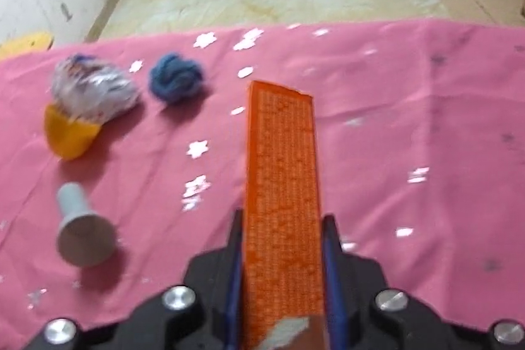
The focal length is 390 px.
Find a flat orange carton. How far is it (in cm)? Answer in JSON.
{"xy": [281, 179], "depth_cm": 11.2}
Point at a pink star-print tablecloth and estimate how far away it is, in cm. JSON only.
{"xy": [466, 141], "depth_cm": 19.8}
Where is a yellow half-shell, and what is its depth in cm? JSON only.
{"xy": [71, 132], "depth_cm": 22.4}
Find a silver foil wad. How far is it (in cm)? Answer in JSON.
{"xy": [93, 88], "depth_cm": 24.2}
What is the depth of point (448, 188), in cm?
18.1
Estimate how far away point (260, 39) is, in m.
0.292
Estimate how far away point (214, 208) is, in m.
0.198
